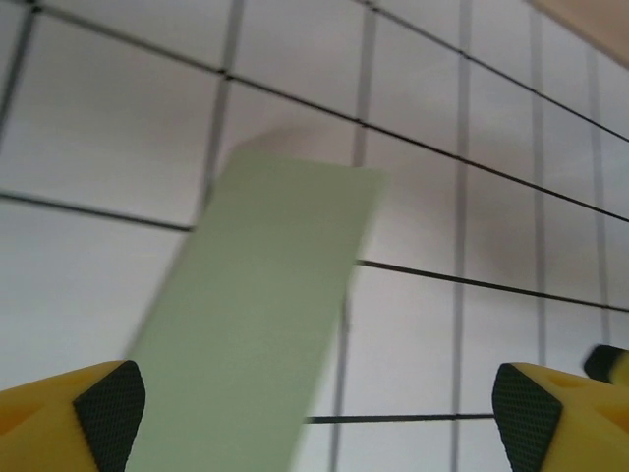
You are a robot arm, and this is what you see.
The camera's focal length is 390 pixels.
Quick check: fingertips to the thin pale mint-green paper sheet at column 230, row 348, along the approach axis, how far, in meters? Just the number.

0.066

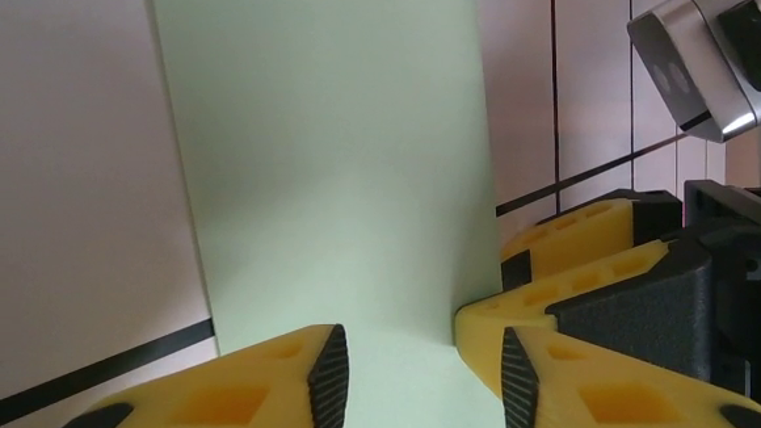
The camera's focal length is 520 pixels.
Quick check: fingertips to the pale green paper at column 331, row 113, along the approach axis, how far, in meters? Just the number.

0.049

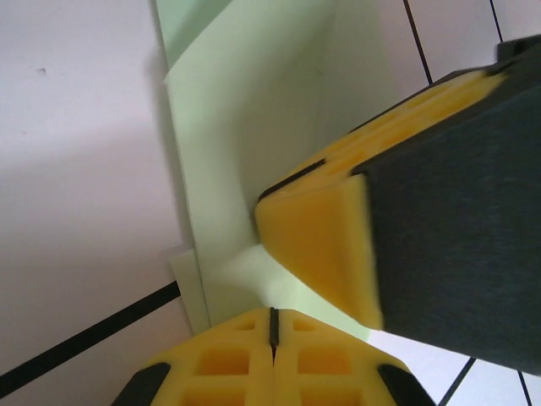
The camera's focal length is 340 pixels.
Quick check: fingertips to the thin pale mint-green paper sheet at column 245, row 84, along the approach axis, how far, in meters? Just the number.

0.039

